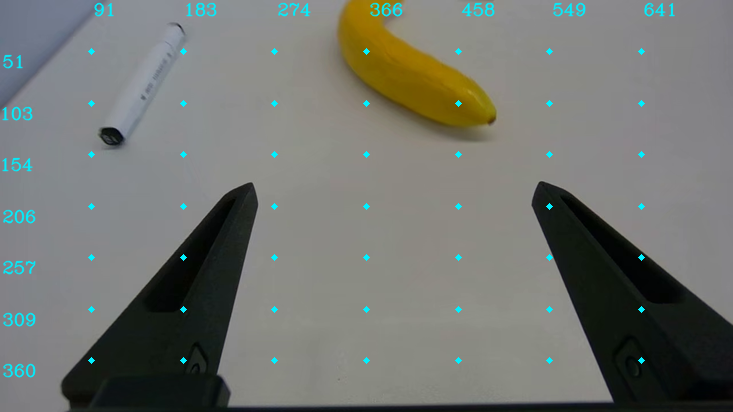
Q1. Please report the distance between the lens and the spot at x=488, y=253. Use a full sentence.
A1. The z-distance from the camera to the spot at x=488, y=253 is 19.3 centimeters.

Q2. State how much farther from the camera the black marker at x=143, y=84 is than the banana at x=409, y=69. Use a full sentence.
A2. Measured from the camera, the black marker at x=143, y=84 sits behind the banana at x=409, y=69 by 4.2 centimeters.

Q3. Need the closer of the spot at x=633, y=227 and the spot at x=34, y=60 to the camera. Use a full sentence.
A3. From the camera's viewpoint, the closer of the spot at x=633, y=227 and the spot at x=34, y=60 is the spot at x=633, y=227.

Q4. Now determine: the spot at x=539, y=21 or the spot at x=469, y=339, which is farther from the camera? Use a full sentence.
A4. Looking at the spot at x=539, y=21 and the spot at x=469, y=339, the one further back is the spot at x=539, y=21.

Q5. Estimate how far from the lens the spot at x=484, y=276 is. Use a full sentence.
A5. From the viewpoint of this photo, the spot at x=484, y=276 is 18.5 centimeters away.

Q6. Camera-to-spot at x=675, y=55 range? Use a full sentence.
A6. The estimated depth of the spot at x=675, y=55 from the camera is 30.0 centimeters.

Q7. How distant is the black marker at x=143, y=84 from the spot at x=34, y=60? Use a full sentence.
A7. As the crow flies, the spot at x=34, y=60 to the black marker at x=143, y=84 is 13.3 centimeters.

